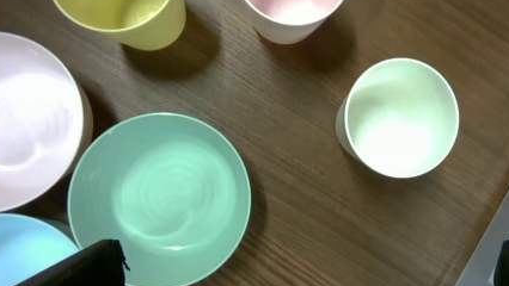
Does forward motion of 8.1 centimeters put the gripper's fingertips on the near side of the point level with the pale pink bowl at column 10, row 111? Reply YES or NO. YES
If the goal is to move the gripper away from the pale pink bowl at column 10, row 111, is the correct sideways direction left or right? Right
